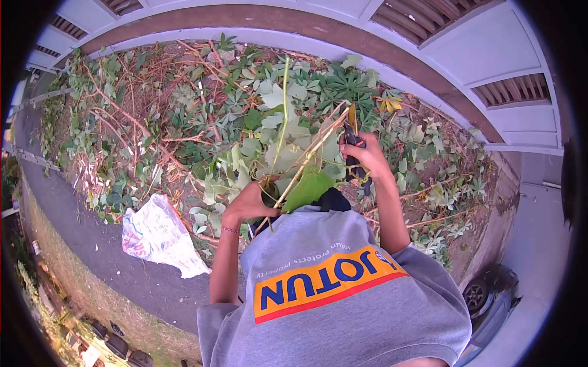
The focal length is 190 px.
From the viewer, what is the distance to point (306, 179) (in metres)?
0.374

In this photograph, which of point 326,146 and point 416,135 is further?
point 416,135

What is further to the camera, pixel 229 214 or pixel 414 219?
pixel 414 219

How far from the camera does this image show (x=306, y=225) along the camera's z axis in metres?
0.357

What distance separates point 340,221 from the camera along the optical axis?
12.74 inches

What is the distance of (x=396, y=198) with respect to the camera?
333 mm

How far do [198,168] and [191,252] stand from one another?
2.210ft

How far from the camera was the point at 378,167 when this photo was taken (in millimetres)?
318

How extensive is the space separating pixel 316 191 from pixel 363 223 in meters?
0.128

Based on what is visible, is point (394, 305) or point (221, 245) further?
point (221, 245)

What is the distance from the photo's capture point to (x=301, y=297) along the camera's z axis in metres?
0.194

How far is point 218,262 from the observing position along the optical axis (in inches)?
14.69

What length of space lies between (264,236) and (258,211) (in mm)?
59

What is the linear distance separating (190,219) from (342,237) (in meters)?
1.412

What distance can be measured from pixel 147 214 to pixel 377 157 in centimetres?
161.9

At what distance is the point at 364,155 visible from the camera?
0.320 metres

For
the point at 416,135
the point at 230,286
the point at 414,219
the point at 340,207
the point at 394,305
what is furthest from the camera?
the point at 414,219

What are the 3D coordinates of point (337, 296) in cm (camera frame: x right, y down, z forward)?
(5.5, 12.6, 18.1)

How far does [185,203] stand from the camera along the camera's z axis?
1338mm

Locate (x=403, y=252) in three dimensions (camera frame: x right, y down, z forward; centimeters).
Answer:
(24.6, 14.7, 33.5)

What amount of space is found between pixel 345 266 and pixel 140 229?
1.714 meters

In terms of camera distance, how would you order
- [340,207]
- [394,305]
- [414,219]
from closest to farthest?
[394,305] → [340,207] → [414,219]

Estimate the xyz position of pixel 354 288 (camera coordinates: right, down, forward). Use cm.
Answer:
(7.6, 12.0, 18.4)
